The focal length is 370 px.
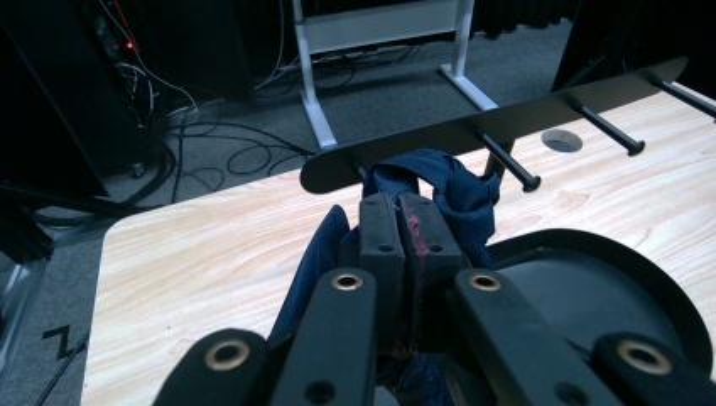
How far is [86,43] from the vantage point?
1074 mm

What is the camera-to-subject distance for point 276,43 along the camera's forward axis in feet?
5.850

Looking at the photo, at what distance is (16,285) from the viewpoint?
1073 millimetres

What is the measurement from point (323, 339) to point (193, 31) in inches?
63.76

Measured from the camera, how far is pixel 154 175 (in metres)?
1.397

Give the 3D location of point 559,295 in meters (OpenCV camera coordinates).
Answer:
(0.176, 0.080, 0.318)

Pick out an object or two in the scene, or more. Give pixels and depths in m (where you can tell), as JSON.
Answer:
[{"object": "blue cloth", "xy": [460, 192]}, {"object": "bar", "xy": [507, 127], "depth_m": 0.188}]

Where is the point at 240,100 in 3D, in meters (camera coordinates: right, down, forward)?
(-0.485, -0.423, 1.507)

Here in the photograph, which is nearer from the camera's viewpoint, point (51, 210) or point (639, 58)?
point (51, 210)

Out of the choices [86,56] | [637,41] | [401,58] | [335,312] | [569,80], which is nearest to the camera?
[335,312]

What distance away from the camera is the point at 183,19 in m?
1.374

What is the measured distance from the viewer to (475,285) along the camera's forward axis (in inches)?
2.79

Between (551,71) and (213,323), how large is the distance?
198.2 cm

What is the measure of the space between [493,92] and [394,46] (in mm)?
621

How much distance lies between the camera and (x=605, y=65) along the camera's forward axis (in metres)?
1.294

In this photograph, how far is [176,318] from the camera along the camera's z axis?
1.053 ft

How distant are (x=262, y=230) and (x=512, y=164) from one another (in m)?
0.282

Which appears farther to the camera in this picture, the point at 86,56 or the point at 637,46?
the point at 637,46
